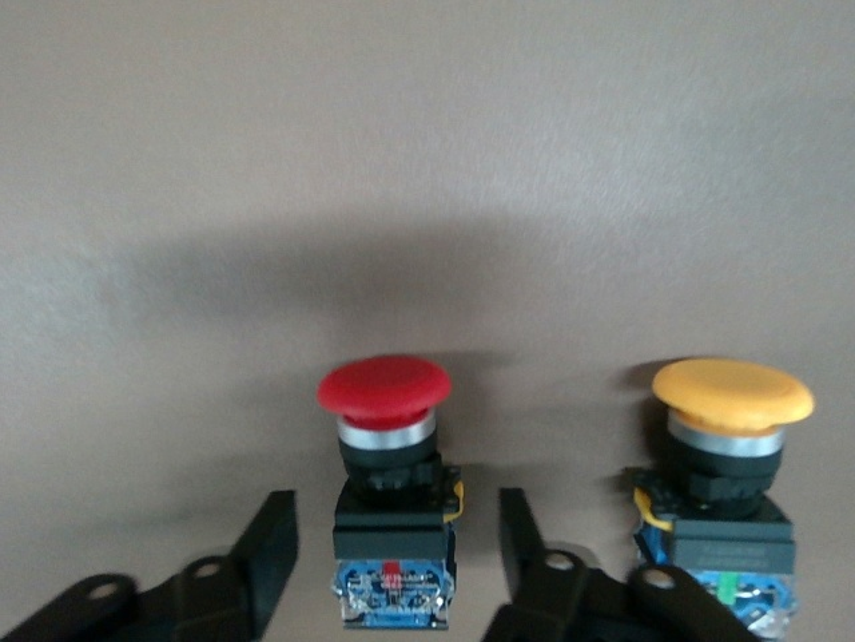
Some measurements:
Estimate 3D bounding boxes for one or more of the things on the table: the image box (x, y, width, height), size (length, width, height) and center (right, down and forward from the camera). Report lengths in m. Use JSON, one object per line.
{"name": "yellow push button", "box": [652, 358, 162, 79], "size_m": [0.034, 0.016, 0.030], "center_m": [0.082, 0.020, 0.146]}
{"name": "red push button", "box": [317, 356, 135, 75], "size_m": [0.037, 0.016, 0.028], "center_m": [-0.012, 0.020, 0.154]}

